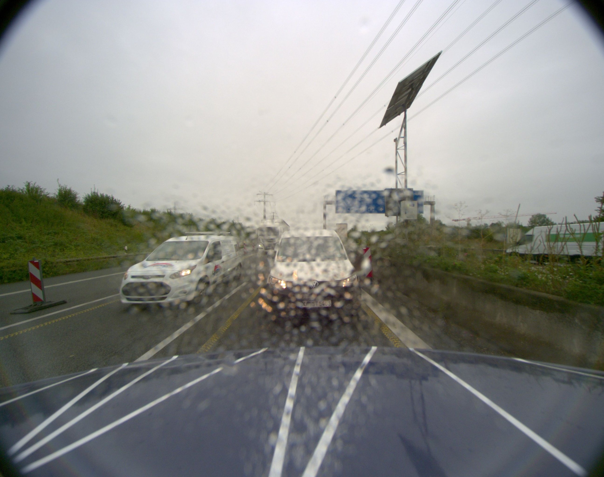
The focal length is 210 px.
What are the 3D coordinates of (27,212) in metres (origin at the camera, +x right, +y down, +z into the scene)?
(-21.23, -2.19, 16.32)

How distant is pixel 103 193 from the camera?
24.8m

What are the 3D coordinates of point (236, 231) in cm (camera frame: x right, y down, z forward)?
(-2069, -290, 6546)

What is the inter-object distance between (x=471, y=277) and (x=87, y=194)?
1353 inches

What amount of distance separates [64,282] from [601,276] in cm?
1556

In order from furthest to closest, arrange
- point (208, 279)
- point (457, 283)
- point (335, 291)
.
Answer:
point (208, 279) > point (457, 283) > point (335, 291)

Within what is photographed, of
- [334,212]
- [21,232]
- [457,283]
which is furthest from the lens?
[334,212]

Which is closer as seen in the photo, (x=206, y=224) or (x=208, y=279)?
(x=208, y=279)

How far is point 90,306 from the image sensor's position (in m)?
5.74

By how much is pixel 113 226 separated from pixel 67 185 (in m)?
5.36

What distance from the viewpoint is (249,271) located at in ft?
36.5

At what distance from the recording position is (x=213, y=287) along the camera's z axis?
6.01 meters

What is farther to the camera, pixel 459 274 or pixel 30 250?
pixel 30 250

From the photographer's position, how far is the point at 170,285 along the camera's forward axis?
467 centimetres

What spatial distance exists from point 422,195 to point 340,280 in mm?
41601

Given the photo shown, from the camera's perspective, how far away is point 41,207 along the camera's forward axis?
58.6 ft

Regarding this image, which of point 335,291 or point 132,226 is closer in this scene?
point 335,291

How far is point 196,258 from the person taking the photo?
7.12 m

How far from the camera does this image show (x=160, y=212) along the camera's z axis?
37.5 m

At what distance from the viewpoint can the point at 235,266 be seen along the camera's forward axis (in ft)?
26.6

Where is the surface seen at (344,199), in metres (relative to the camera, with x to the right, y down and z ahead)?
(7.51, -7.50, 38.63)

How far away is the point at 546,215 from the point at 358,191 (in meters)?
91.3

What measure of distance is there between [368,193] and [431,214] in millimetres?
12629
